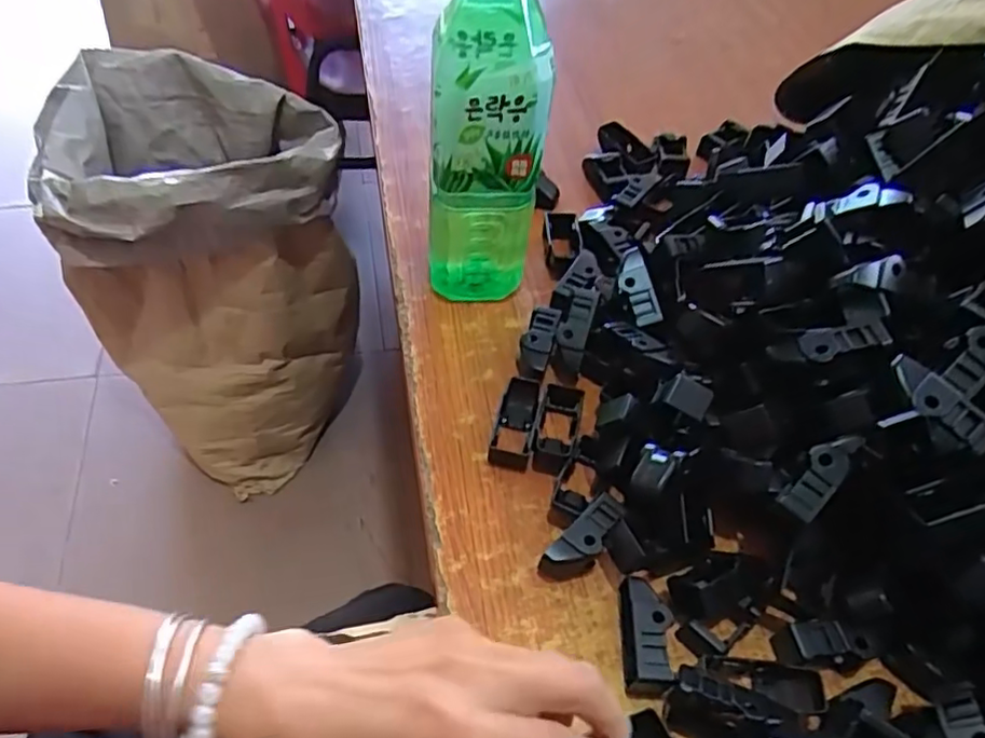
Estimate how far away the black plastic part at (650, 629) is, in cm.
30.5
